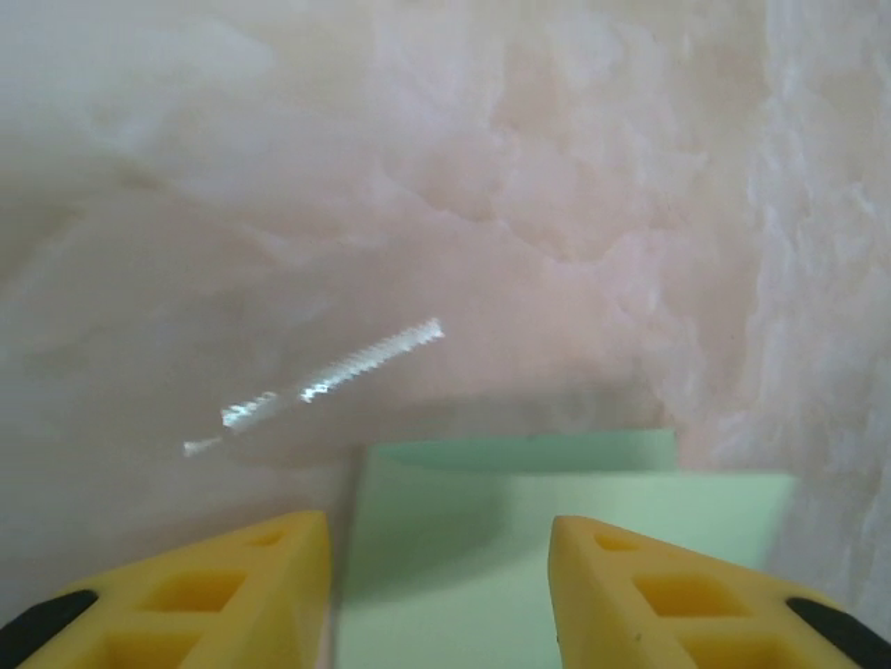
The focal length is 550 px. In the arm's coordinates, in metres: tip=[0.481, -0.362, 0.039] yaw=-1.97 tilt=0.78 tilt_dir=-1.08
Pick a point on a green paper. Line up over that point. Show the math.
Green paper: at (447, 560)
Where the gripper would land: (403, 524)
Gap right in the picture ≈ 0.010 m
Gap up in the picture ≈ -0.008 m
Picture right, in the arm's axes = (cos(yaw), sin(yaw)) = (cos(-1.97), sin(-1.97)) = (-0.389, -0.921)
Picture up, in the arm's axes = (-sin(yaw), cos(yaw)) = (0.921, -0.389)
Move = gap right × picture right + gap up × picture up = 0.010 × (-0.389, -0.921) + (-0.008) × (0.921, -0.389) = (-0.011, -0.006) m
Target = tip + move = (0.481, -0.362) + (-0.011, -0.006) = (0.470, -0.368) m
Length of the move = √((-0.011)² + (-0.006)²) = 0.013 m
Lined up already (within 0.02 m)? 0.013 < 0.02, so yes
